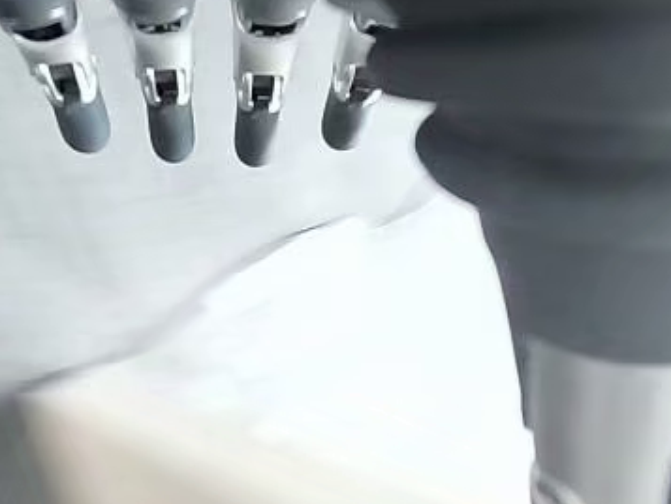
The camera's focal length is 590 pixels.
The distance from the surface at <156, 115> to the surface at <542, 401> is 6 in.
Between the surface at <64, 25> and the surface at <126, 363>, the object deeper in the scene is the surface at <126, 363>.
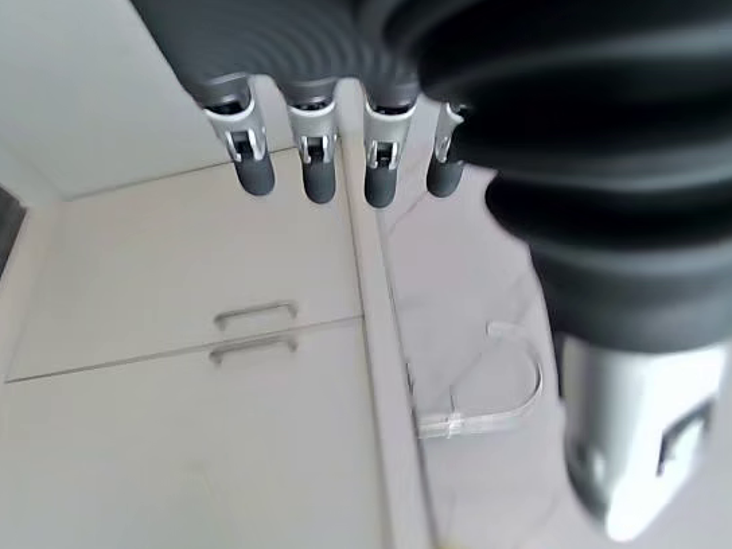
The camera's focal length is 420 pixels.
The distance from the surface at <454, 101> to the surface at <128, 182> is 41 in.
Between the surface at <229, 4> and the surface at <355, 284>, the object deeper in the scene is the surface at <355, 284>.
